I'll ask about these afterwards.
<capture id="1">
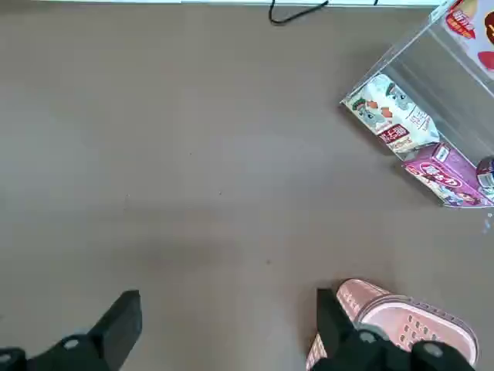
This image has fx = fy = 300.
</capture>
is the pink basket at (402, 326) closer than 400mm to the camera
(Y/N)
N
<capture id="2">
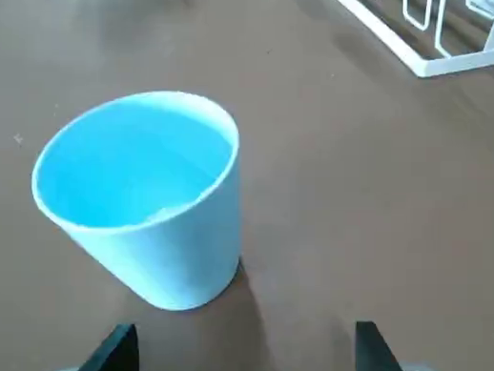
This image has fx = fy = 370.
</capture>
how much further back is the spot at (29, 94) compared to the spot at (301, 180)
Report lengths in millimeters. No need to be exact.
104
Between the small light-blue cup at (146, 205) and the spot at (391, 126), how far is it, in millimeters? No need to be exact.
179
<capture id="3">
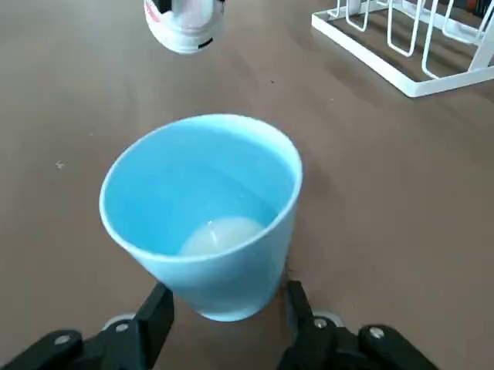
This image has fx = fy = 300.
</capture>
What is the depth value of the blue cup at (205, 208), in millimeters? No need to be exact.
166
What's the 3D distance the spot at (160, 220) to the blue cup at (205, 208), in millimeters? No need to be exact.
28
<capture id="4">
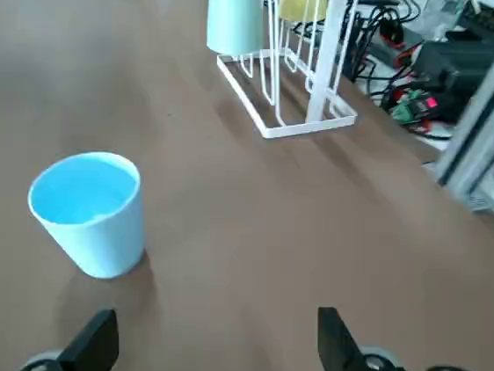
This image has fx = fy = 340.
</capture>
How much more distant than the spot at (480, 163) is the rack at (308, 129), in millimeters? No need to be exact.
108
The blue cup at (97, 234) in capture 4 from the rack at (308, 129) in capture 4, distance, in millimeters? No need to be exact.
296
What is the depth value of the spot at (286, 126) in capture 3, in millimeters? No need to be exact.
268
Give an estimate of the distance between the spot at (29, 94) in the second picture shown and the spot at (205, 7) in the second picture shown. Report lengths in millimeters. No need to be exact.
218
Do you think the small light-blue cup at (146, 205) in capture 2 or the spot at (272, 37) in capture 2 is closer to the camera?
small light-blue cup at (146, 205) in capture 2
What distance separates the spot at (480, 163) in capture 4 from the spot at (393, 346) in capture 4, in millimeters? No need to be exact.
200
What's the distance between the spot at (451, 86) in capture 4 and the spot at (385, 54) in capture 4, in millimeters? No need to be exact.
181
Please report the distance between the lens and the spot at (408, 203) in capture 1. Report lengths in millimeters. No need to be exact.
626
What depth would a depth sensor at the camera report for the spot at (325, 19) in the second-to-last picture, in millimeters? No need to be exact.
423
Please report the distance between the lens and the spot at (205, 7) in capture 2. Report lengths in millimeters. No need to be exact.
440
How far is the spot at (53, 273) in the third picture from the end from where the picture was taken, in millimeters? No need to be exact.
209
